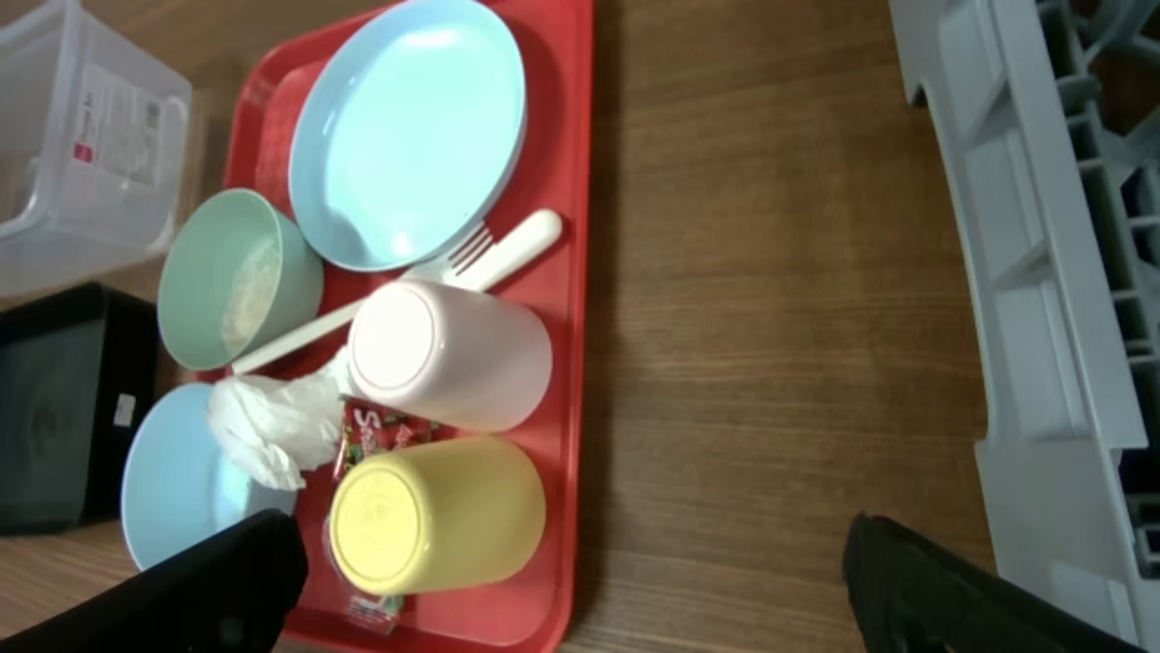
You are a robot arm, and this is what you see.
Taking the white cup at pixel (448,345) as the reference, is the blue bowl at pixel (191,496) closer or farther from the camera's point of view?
farther

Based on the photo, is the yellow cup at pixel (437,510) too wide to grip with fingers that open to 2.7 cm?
Yes

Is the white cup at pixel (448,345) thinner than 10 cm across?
Yes

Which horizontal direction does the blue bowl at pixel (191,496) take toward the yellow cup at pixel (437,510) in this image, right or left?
right

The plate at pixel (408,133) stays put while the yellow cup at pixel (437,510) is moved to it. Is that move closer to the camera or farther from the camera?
farther

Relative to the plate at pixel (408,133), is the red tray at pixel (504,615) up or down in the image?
down

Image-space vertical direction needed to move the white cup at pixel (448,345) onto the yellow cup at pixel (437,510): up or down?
down

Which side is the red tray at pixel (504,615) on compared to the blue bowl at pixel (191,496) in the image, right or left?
right

